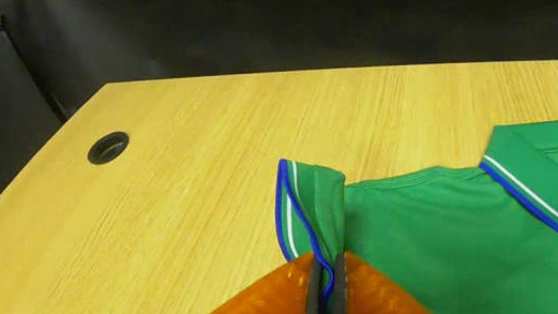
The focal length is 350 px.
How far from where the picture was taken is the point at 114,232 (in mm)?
264

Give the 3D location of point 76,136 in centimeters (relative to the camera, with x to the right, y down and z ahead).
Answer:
(-28.1, -2.0, 41.5)

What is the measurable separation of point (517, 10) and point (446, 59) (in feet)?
0.353

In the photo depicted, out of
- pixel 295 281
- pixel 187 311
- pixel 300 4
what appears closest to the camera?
pixel 295 281

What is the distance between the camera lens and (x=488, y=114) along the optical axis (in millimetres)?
227

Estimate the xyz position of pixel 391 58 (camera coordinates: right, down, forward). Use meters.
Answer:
(0.130, -0.129, 0.367)

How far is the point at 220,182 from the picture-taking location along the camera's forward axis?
269 mm

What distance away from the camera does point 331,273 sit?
12.3cm

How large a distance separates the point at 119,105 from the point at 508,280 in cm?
47.7

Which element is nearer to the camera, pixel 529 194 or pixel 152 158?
pixel 529 194

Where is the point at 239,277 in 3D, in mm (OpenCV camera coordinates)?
(-27, 85, 202)

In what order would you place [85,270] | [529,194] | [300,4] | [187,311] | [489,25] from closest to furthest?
1. [529,194]
2. [187,311]
3. [85,270]
4. [489,25]
5. [300,4]

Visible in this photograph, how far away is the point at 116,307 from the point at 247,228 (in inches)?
4.90

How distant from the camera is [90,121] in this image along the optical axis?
1.425ft

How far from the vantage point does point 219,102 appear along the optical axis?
357 millimetres

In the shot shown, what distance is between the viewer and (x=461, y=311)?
13.8 cm

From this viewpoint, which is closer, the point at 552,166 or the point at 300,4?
the point at 552,166

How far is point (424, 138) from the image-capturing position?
23.3 centimetres

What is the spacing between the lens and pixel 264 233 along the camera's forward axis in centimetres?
22.2

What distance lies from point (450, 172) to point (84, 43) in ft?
1.898

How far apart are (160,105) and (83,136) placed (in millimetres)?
127

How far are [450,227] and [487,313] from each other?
0.064 meters

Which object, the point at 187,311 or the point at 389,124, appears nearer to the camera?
the point at 187,311
